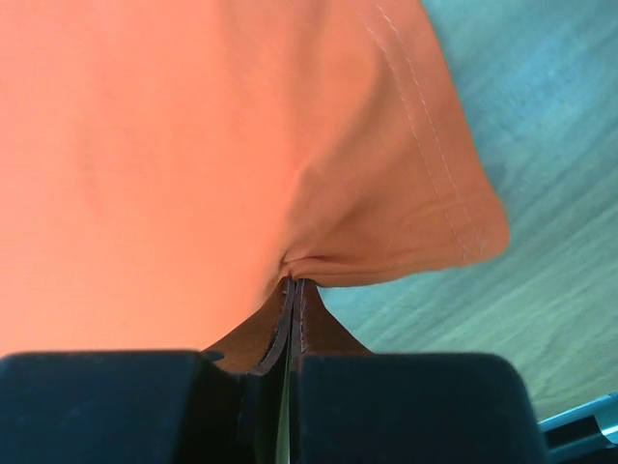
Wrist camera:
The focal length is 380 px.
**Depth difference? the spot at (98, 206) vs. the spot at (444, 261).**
Looks like 1.4 inches.

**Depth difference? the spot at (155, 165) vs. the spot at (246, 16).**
Looks like 1.5 inches.

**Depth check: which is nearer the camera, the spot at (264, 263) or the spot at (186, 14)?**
Going with the spot at (186, 14).

